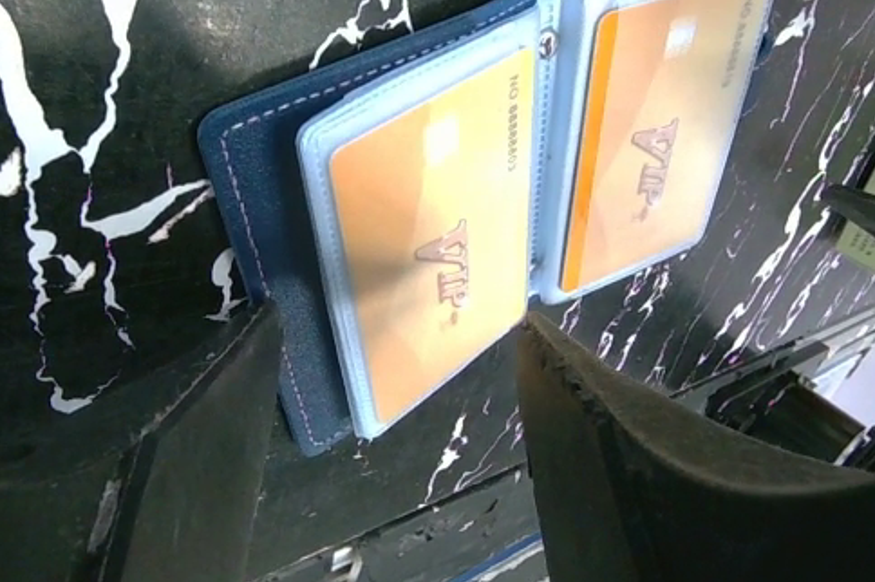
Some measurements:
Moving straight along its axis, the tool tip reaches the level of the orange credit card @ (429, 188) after 0.02 m.
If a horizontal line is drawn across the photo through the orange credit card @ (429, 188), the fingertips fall below it.
